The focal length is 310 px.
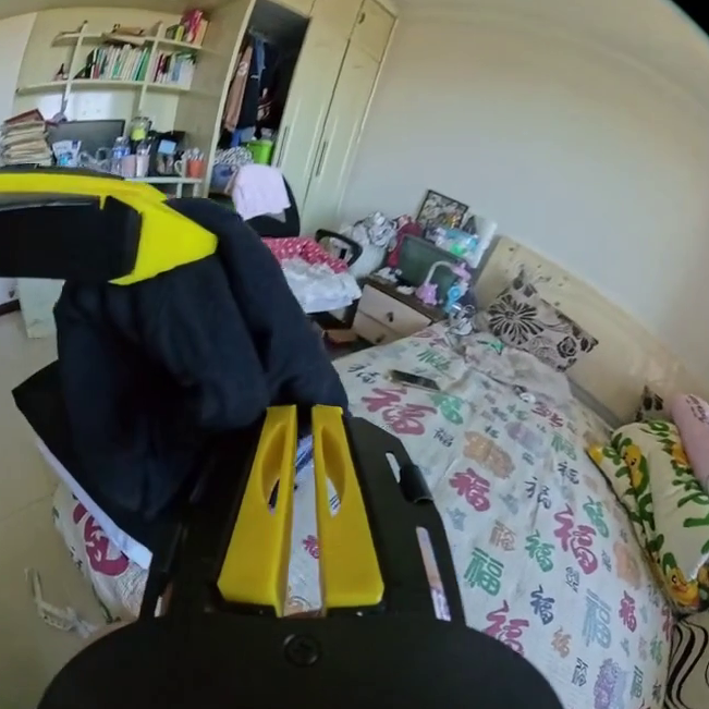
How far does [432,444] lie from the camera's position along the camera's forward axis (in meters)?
0.859

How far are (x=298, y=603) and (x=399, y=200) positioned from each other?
2705 millimetres

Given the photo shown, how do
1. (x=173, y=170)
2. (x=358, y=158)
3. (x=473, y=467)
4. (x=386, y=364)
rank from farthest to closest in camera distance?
1. (x=358, y=158)
2. (x=173, y=170)
3. (x=386, y=364)
4. (x=473, y=467)

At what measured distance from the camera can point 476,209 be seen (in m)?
2.104

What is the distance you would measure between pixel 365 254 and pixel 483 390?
1.251 m

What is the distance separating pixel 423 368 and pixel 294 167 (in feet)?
6.189

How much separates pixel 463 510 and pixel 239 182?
169.8 centimetres

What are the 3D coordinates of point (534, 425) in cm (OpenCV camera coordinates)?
(78.0, 26.7, 118.6)

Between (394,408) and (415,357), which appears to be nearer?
(394,408)

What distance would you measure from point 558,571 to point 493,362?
110.2cm

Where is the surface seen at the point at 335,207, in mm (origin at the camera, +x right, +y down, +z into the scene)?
(-136, -1368, 2730)

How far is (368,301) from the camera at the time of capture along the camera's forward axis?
2105 mm

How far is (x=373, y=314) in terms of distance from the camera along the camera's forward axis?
2098 millimetres

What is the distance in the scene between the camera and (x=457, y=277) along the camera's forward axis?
1.871 metres

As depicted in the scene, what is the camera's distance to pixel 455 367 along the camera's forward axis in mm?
1386

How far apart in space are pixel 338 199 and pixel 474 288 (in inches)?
58.09

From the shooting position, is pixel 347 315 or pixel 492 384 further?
pixel 347 315

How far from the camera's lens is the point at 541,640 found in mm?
397

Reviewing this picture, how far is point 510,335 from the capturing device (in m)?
1.727

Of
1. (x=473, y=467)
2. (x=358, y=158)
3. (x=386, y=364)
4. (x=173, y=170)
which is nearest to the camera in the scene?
(x=473, y=467)

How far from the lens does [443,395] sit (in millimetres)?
1121

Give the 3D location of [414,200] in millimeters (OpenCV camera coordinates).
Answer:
(505, -1249, 2373)

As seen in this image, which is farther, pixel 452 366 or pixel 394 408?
pixel 452 366
